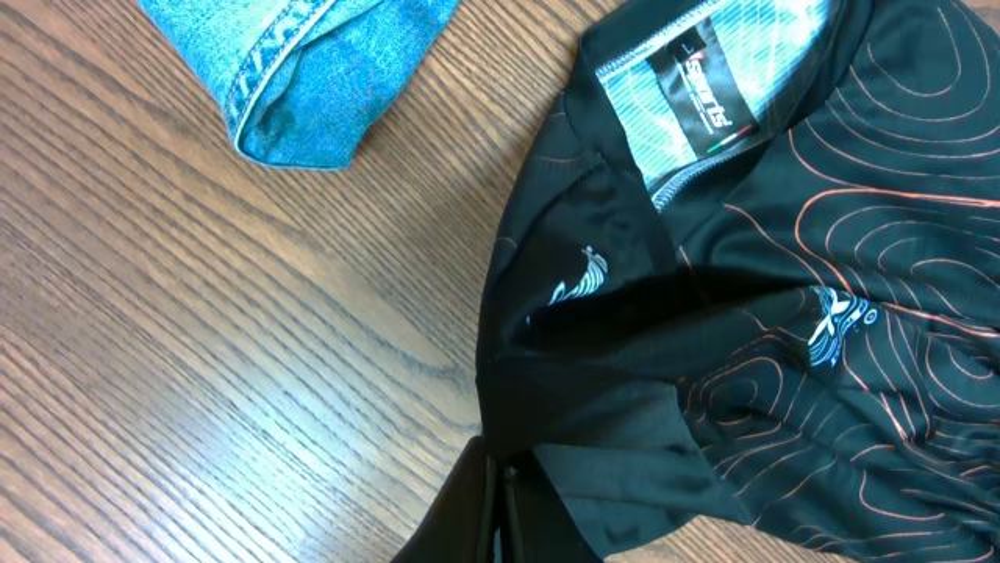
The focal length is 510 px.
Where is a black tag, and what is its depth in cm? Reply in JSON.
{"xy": [696, 78], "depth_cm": 21.8}
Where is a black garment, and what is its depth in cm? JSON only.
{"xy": [741, 341], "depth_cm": 23.0}
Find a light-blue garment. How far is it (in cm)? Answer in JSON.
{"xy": [303, 63], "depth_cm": 19.4}
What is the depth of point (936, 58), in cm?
21.8
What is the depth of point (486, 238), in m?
0.224
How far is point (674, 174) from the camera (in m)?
0.224
